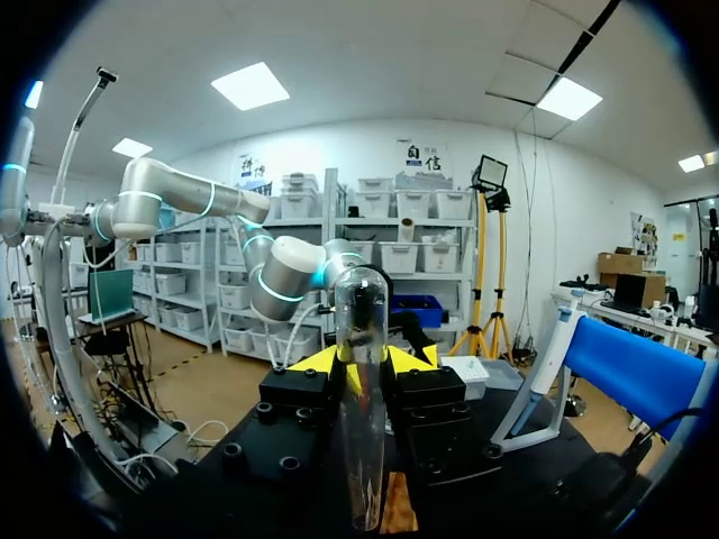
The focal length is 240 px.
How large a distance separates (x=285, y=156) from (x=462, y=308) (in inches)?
98.85

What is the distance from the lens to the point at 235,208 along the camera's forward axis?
61.2cm

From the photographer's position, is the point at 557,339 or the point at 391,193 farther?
the point at 391,193

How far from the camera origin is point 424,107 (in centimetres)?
201.0

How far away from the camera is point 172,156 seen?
2572mm

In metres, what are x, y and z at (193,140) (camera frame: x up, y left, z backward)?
(1.682, 2.357, -2.328)

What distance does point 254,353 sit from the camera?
78.57 inches

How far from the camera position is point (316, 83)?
166.9 cm

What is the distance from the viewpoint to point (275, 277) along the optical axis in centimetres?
40.8

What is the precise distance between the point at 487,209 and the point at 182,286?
3696 mm

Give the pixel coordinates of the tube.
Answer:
(362, 427)

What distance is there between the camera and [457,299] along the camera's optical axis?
223.5 cm

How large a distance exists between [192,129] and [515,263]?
4123mm

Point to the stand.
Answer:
(640, 383)

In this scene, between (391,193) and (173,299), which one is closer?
(391,193)

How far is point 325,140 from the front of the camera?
7.832 feet

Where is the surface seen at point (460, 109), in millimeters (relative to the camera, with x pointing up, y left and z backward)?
(1583, -992, -1937)

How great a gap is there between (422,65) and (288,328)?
265.3cm

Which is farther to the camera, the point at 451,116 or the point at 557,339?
the point at 451,116
